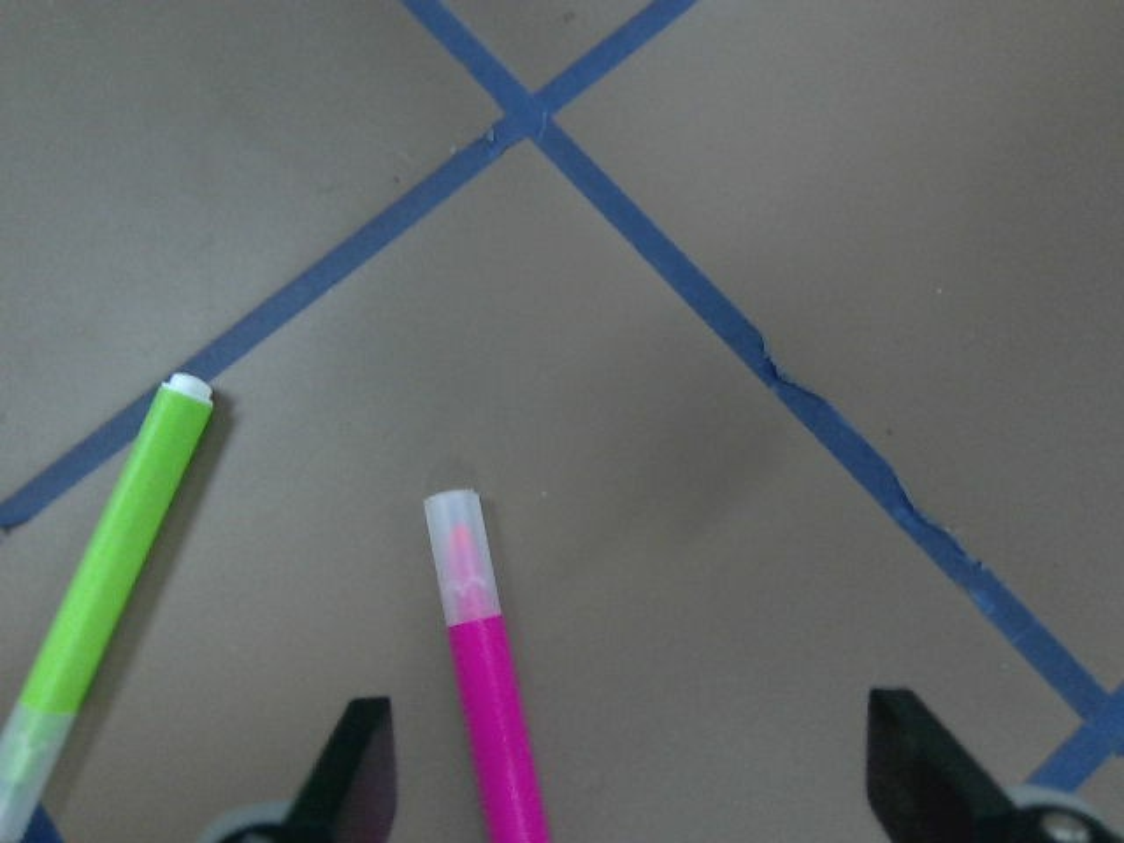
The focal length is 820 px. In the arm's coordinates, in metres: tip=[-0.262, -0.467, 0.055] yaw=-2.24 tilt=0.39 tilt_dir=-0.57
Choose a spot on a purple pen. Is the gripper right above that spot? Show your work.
Purple pen: at (469, 598)
Where the gripper would land: (621, 699)
Error right in the image ≈ -0.039 m
Error up in the image ≈ 0.027 m
Image right, in the arm's axes = (cos(yaw), sin(yaw)) = (cos(-2.24), sin(-2.24)) = (-0.620, -0.784)
Image up, in the arm's axes = (-sin(yaw), cos(yaw)) = (0.784, -0.620)
Move = error right * image right + error up * image up = -0.039 * (-0.620, -0.784) + 0.027 * (0.784, -0.620) = (0.045, 0.014) m
New position = tip + move = (-0.262, -0.467) + (0.045, 0.014) = (-0.217, -0.453) m
Distance to move = sqrt(0.045^2 + 0.014^2) = 0.047 m
Lined up (within 0.02 m)? 0.047 >= 0.02, so no
